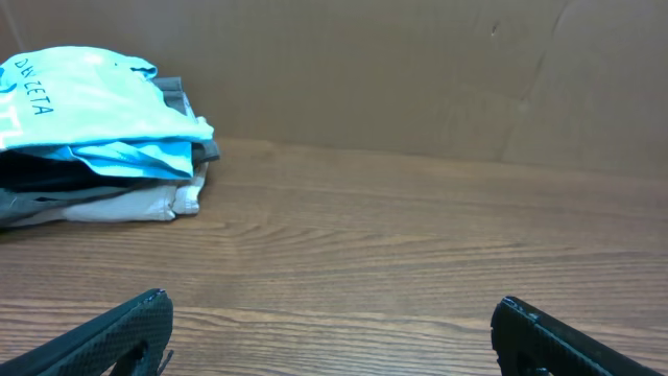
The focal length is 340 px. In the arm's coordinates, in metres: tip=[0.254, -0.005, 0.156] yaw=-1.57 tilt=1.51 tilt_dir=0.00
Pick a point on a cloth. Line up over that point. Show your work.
Cloth: at (81, 89)
Where the gripper would land: below the picture
Offset right in the picture ≈ -0.259 m
Offset up in the picture ≈ 0.280 m
Picture right, in the arm's axes = (cos(yaw), sin(yaw)) = (cos(-1.57), sin(-1.57)) = (0.001, -1.000)
Picture up, in the arm's axes = (-sin(yaw), cos(yaw)) = (1.000, 0.001)
Move = offset right · picture right + offset up · picture up = -0.259 · (0.001, -1.000) + 0.280 · (1.000, 0.001) = (0.280, 0.259) m
Target = tip + move = (0.254, -0.005) + (0.280, 0.259) = (0.534, 0.254) m
Length of the move = √(0.280² + 0.259²) = 0.381 m
Lined up to begin with (within 0.02 m)? 0.381 ≥ 0.02, so no
